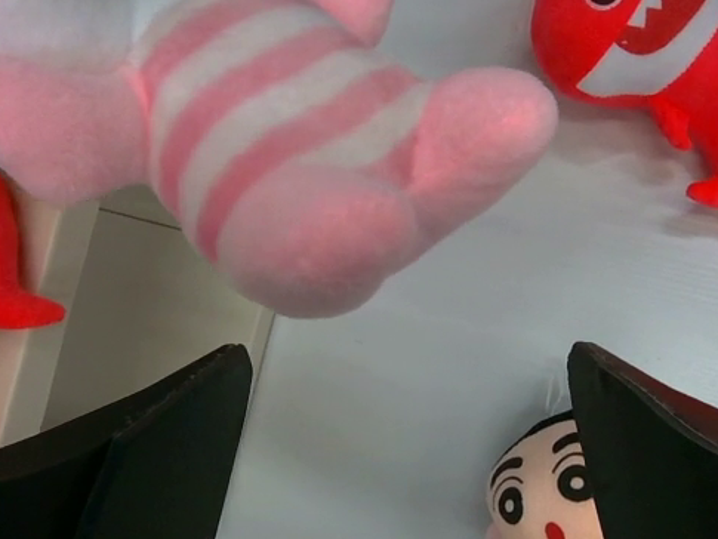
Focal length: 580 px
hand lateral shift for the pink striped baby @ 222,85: 1.7 inches left.
